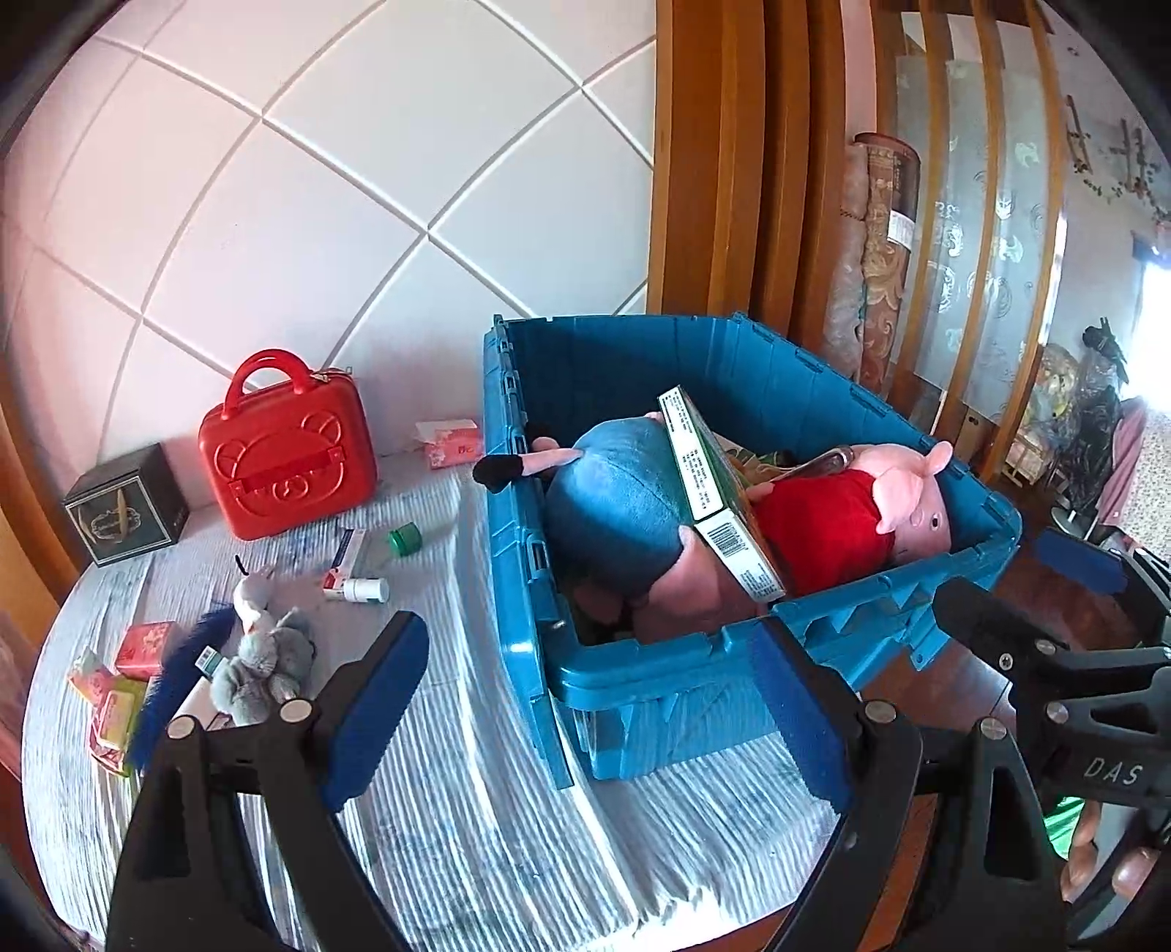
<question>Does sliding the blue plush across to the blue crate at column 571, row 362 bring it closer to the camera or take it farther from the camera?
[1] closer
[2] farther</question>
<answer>[2] farther</answer>
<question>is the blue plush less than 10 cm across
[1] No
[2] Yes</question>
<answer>[2] Yes</answer>
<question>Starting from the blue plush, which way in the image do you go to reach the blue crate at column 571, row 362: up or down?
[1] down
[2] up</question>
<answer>[2] up</answer>
